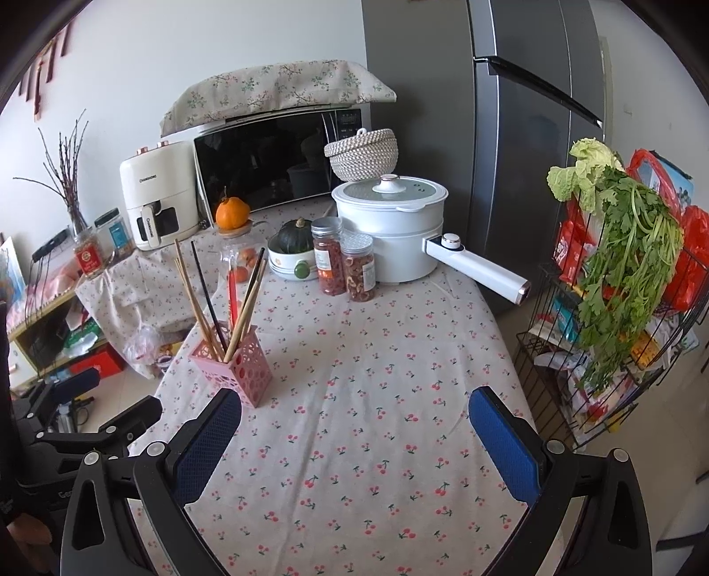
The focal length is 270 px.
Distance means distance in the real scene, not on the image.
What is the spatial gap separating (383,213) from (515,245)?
1.601 feet

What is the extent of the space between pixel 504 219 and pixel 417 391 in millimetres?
524

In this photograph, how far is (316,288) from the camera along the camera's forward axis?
0.568 meters

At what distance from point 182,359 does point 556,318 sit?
0.693 meters

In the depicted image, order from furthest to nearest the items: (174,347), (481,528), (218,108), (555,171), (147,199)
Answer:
(174,347) → (147,199) → (218,108) → (555,171) → (481,528)

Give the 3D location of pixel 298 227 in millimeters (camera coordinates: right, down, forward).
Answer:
(-126, -185, 566)

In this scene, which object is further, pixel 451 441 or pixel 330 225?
pixel 330 225

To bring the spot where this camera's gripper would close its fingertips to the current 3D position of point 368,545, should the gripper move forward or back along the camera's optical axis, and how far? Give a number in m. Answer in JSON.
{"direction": "forward", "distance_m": 0.075}

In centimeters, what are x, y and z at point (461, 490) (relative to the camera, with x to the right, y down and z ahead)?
(11.6, 20.0, 24.2)

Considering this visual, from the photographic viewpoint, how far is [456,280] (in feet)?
1.823

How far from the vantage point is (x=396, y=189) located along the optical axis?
1.618 feet

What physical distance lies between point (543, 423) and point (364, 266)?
50.3 cm

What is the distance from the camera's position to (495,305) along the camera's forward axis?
84.9 centimetres

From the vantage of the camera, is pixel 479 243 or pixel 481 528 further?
pixel 479 243

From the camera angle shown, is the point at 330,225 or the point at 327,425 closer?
the point at 327,425

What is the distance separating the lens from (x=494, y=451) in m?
0.081

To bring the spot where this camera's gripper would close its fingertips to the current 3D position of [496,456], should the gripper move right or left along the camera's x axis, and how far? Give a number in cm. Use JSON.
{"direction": "right", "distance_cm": 4.9}

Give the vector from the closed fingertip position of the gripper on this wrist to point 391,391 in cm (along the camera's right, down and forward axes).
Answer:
(4.7, 7.4, 23.9)

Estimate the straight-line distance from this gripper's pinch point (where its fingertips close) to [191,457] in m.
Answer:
0.084

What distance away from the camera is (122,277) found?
57.6cm

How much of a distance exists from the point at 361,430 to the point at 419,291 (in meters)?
0.310

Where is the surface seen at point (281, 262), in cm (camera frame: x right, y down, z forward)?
(-15.9, -10.4, 55.2)

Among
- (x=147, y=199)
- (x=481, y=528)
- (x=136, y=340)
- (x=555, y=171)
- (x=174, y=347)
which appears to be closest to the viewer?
(x=481, y=528)

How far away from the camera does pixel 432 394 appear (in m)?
0.358

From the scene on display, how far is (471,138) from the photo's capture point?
0.523 meters

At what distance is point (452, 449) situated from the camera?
0.287m

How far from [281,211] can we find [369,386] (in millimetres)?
570
